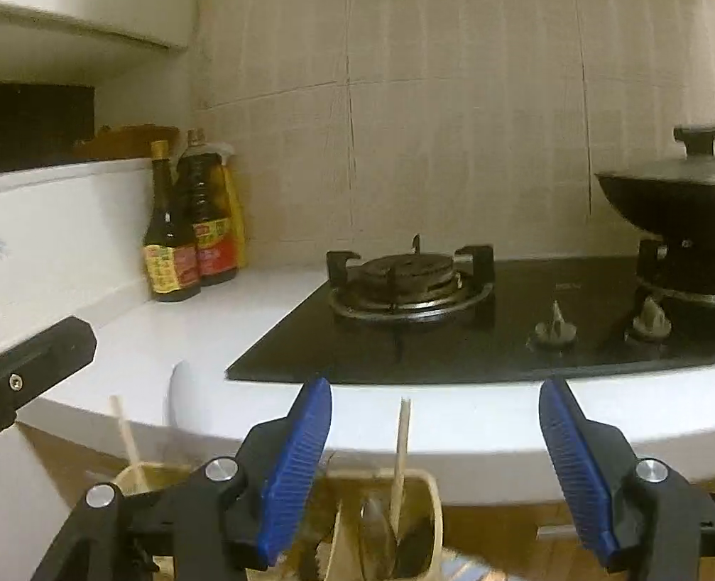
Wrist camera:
The spot at pixel (710, 70) is how far from the camera?
Answer: 562 mm.
Looking at this photo, what's the depth of the spot at pixel (355, 475)?
Answer: Approximately 203 mm.
How far would I have to move to get from the spot at pixel (138, 421) to the spot at pixel (348, 430) in a straight line?
Answer: Approximately 192 mm.
The spot at pixel (136, 197) is how far from the camera?
Answer: Looks like 708 mm.
Tell me the distance from the camera to the spot at pixel (710, 14).
Answer: Roughly 522 mm.
please estimate depth for the spot at pixel (138, 421)
Answer: 338 mm, roughly.
Looking at this photo, what's the depth of the spot at pixel (704, 401)?
Answer: Maybe 240 mm.
